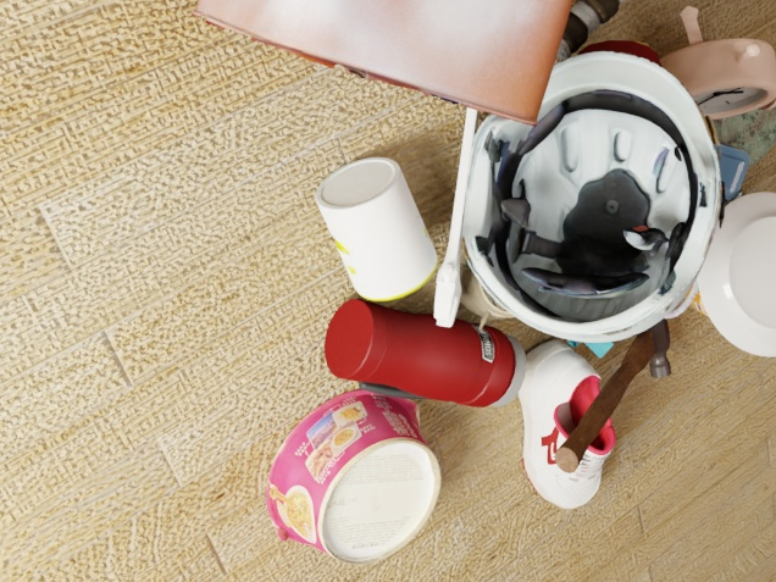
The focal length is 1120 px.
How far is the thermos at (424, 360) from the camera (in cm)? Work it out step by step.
Opposite edges: (325, 334), (523, 375)
Physical size across the view ≈ 20.1 cm
Size in the image = √((523 - 325)² + (375 - 334)²) = 202 px
Depth = focal length · physical size / size in the image = 1120 · 20.1 / 202 = 111.4 cm
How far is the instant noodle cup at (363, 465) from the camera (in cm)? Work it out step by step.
Opposite edges: (267, 476), (441, 475)
Physical size across the view ≈ 17.3 cm
Size in the image = √((441 - 267)² + (476 - 475)²) = 174 px
Depth = focal length · physical size / size in the image = 1120 · 17.3 / 174 = 111.4 cm
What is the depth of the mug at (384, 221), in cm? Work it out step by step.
Opposite edges: (348, 164), (406, 297)
Physical size across the view ≈ 13.2 cm
Size in the image = √((406 - 348)² + (297 - 164)²) = 145 px
Depth = focal length · physical size / size in the image = 1120 · 13.2 / 145 = 102.0 cm
